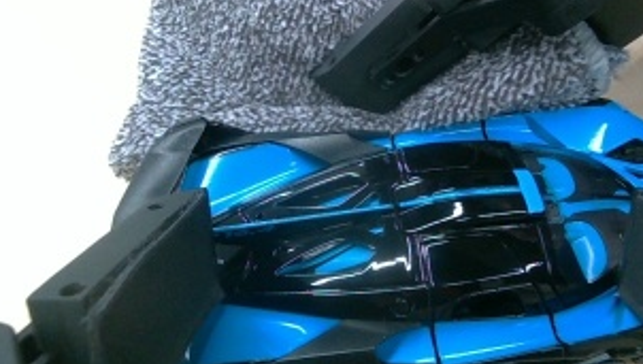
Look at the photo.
I'd like the distance from the camera to the glossy blue-and-black toy car at 422,245. Report lengths in inches. Digits only.
Answer: 3.8
Looking at this photo, what's the depth of the surface at 460,56, in inches? Digits only.
Answer: 4.6
Guess how far the surface at 450,126 is from the lens. Report lengths in inches. Digits only.
Answer: 4.8
Is the surface at 590,32 farther from the camera than the surface at 173,262, or is it the other way around?
Answer: surface at 590,32
In this image, which is closer: the surface at 188,32 or the surface at 405,62?
Answer: surface at 405,62
How far away from the viewer does the surface at 122,147 sit, in inches? Digits only.
Answer: 5.3
